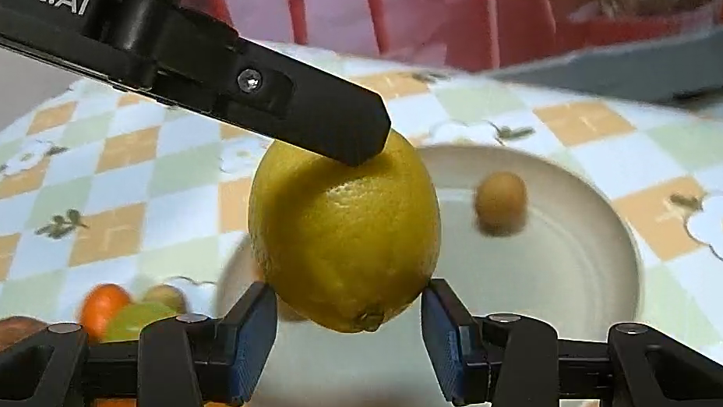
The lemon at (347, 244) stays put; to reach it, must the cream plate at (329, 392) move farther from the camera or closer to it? closer
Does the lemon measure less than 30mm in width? No.
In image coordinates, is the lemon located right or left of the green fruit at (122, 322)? right
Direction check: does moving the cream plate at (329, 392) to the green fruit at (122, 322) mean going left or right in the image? left
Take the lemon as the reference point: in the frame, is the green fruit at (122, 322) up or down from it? down
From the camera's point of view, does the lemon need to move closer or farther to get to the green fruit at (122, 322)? farther
